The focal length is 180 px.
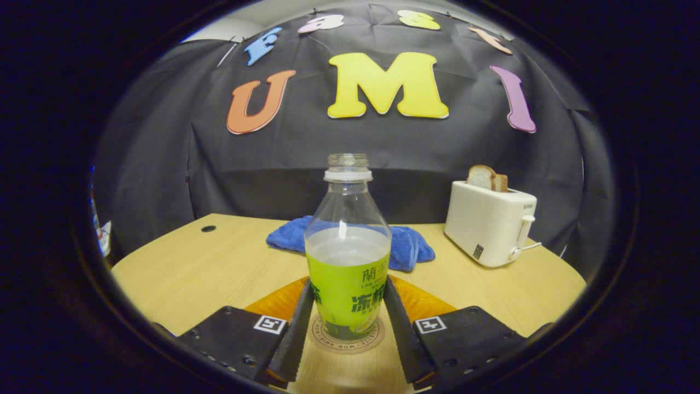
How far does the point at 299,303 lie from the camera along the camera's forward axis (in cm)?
9.0

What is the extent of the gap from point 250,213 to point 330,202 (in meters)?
0.57

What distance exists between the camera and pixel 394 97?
0.39m

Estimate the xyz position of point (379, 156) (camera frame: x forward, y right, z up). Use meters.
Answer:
(0.435, 0.072, 0.131)

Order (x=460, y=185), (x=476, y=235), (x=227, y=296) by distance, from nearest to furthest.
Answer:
1. (x=227, y=296)
2. (x=476, y=235)
3. (x=460, y=185)

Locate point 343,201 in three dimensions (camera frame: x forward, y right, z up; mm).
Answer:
(105, -5, 0)

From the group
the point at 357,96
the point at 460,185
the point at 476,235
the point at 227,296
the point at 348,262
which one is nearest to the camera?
the point at 348,262

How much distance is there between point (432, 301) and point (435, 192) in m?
0.41

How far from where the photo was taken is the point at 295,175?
1.583ft

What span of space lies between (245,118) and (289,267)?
59.4cm

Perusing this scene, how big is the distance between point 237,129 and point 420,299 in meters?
0.73

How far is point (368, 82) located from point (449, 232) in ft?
1.71

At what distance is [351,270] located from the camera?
0.308 feet

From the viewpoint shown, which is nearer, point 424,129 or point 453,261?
point 453,261

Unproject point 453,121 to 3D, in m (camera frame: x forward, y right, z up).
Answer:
(0.371, 0.278, 0.246)

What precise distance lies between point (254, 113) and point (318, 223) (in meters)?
0.62

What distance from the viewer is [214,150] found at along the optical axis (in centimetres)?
53.8

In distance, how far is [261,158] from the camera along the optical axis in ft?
1.63

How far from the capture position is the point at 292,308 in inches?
3.31

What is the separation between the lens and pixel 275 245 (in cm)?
35.7

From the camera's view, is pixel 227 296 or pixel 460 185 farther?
pixel 460 185

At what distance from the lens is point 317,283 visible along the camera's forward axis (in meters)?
0.11

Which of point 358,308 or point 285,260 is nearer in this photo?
point 358,308
